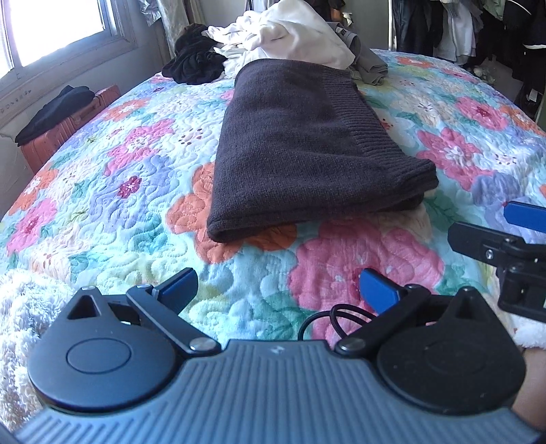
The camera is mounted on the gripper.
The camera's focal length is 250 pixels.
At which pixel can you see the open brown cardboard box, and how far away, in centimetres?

This photo doesn't show any open brown cardboard box.

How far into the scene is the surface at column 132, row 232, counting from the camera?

around 28.5 cm

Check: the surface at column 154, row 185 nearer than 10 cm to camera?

no

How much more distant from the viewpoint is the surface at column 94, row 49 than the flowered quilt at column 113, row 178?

around 49.0 cm

